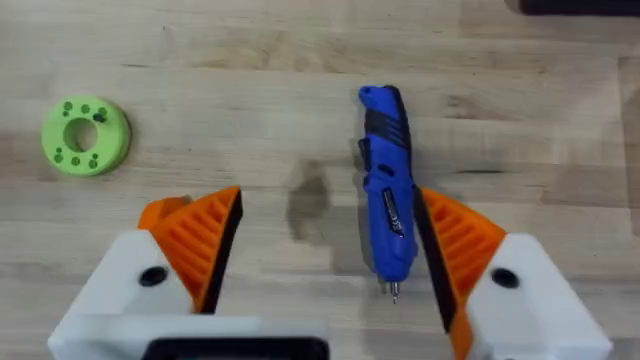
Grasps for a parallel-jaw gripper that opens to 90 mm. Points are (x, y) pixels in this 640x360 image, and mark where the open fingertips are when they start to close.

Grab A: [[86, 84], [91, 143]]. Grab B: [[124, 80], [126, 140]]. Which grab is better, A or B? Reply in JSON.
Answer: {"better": "A", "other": "finger_hits_object"}

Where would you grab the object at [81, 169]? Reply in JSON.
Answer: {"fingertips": [[90, 136], [100, 90]]}

